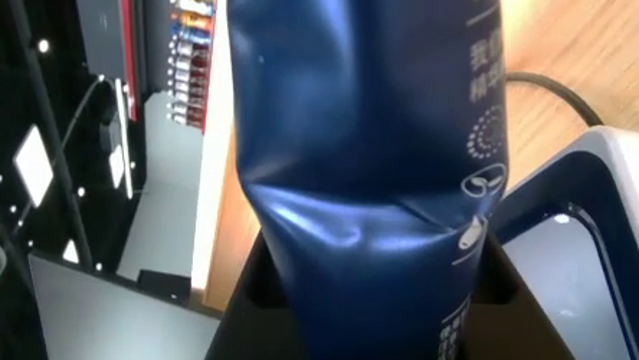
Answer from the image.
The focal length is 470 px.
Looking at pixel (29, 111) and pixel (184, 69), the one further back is pixel (29, 111).
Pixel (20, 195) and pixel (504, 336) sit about 14ft from each other.
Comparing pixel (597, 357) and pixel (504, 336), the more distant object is pixel (597, 357).
